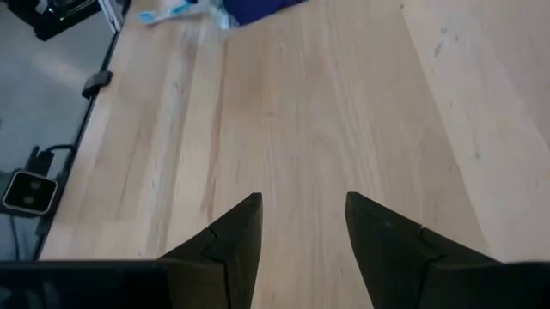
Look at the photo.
- Length of the straight line joining the surface at (317, 140) and the surface at (99, 207)? A rough figure will do.
- about 253 mm
- Tell me which of the surface at (406, 152) and the surface at (99, 207) is more distant from the lens.
- the surface at (99, 207)
- The surface at (271, 199) or the surface at (376, 221), farther from camera?
- the surface at (271, 199)
- The surface at (152, 239) is how far from the surface at (297, 184)? A rough figure will do.
- about 146 mm
- Is the surface at (317, 140) more distant from the camera than 95 mm? (Y/N)
- Y
